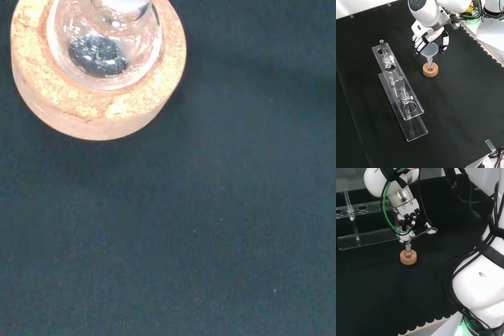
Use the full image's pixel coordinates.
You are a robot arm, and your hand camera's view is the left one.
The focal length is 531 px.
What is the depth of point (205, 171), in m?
0.265
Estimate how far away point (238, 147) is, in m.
0.274
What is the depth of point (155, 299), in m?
0.240
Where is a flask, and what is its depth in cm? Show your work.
Pixel: (105, 42)
Edges: (54, 3), (158, 16)
Span in pixels = √((158 - 54)² + (16 - 3)²) = 105 px
True span ≈ 4.5 cm
Depth = focal length · true span / span in pixels = 531 · 4.5 / 105 = 22.8 cm
